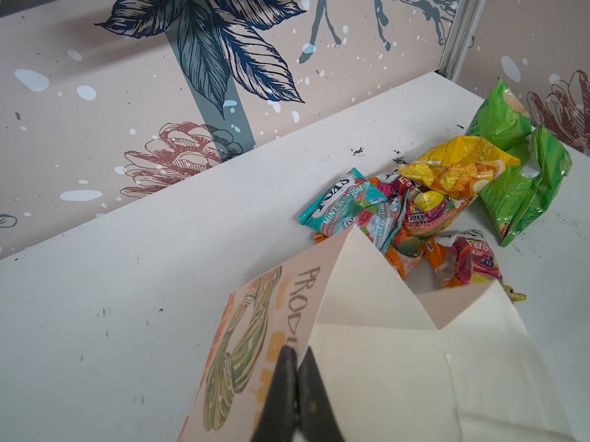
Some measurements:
Tell me how far it is between the teal packet at x=343, y=203 and point x=202, y=80. (in centimeters) Roughly is fine. Leave out the unit.
34
Point x=243, y=112 is further than the yellow packet at x=455, y=168 by how much in centimeters? Roughly is fine. Leave out the unit.
19
Farther one, the teal packet at x=343, y=203 or point x=202, y=80?
point x=202, y=80
Relative to the camera, is point x=220, y=109 nearer than point x=462, y=71? Yes or no?
yes
Tell which is farther away: point x=55, y=245 or point x=98, y=40.
point x=55, y=245
Any idea how far the yellow packet at x=455, y=168 is from point x=243, y=112 in centimeters? Roughly is fine. Leave out the unit.
41
How far is point x=55, y=245 away from point x=390, y=129 in centimeters? Roughly is fine. Leave out the unit.
74
how far apart point x=462, y=71 and point x=220, y=109
(in centimeters) Roughly is fine. Leave out the unit.
65
